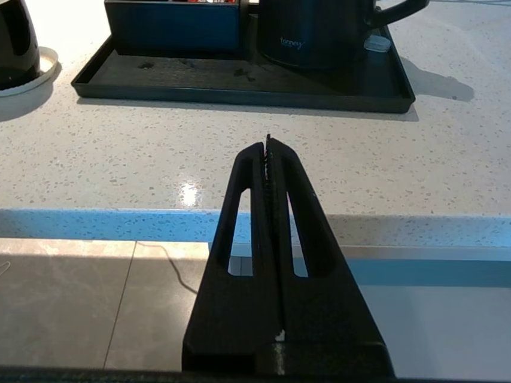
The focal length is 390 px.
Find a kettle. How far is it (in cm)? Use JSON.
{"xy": [321, 15], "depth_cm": 40.1}
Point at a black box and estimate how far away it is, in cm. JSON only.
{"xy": [162, 23], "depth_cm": 46.2}
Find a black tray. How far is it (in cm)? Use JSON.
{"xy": [204, 78], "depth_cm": 43.6}
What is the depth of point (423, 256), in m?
0.305
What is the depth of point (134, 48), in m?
0.491
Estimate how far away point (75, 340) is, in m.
1.107
